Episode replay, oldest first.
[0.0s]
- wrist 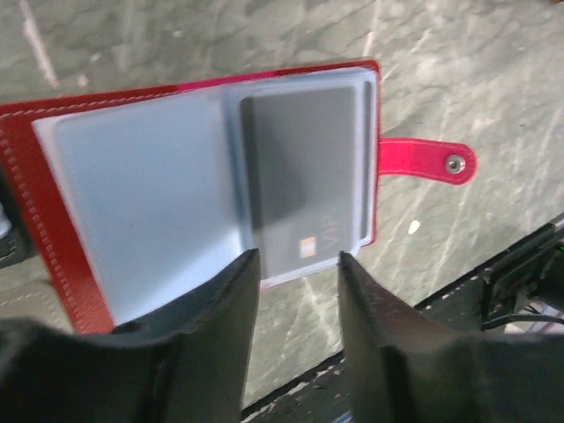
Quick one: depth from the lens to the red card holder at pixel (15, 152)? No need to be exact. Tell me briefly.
Estimated at 13 centimetres.
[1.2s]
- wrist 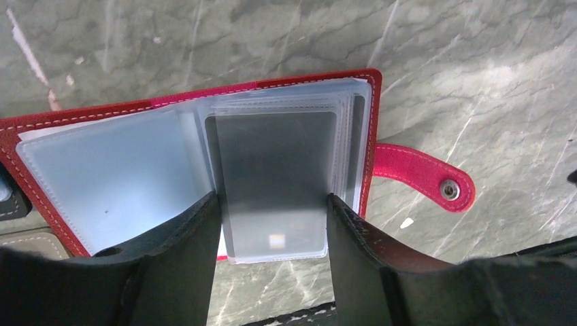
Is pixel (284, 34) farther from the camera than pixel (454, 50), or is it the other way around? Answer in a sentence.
Pixel (454, 50) is further away.
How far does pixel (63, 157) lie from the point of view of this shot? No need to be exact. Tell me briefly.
12 centimetres or so.
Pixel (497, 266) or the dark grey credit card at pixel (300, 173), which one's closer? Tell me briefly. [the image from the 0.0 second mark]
The dark grey credit card at pixel (300, 173), it seems.
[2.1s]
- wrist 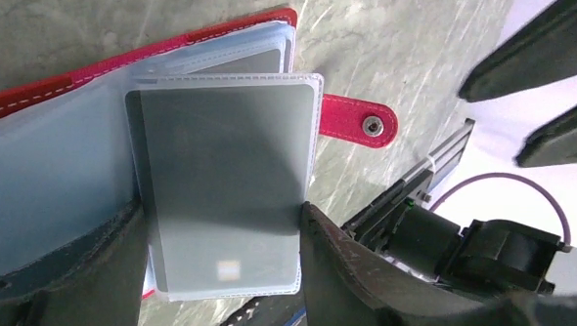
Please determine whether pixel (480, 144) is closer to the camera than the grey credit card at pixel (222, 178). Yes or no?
No.
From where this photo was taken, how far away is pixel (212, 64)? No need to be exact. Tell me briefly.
Approximately 14 centimetres.
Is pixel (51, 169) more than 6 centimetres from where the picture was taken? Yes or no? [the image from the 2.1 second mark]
Yes.
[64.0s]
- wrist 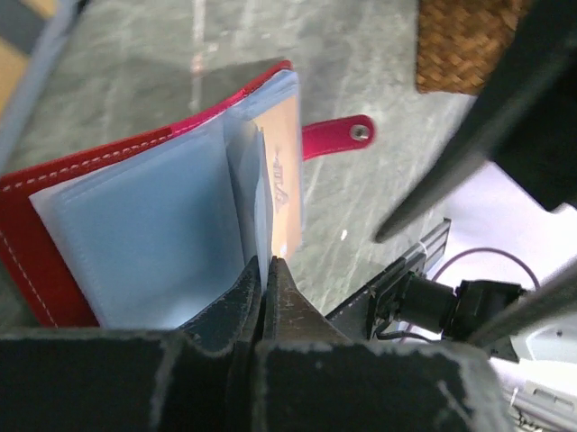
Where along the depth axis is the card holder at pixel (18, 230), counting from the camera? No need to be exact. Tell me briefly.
Roughly 11 centimetres from the viewpoint.
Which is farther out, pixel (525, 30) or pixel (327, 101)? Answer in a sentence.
Pixel (327, 101) is the more distant one.
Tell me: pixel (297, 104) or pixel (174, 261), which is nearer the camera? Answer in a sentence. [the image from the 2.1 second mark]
It looks like pixel (297, 104) is nearer.
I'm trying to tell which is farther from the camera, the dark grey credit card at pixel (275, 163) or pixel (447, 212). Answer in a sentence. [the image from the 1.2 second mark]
I'd go with pixel (447, 212).
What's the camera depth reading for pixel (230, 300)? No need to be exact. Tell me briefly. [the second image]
About 20 centimetres from the camera.
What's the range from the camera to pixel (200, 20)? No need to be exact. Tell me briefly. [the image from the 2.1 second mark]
Around 14 centimetres.
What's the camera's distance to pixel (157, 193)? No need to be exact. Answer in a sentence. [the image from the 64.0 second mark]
It's about 14 centimetres away.
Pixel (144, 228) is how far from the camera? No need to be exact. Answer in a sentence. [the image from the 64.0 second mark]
I'd say 14 centimetres.
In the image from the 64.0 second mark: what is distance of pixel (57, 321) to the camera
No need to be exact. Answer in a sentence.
I'd say 13 centimetres.
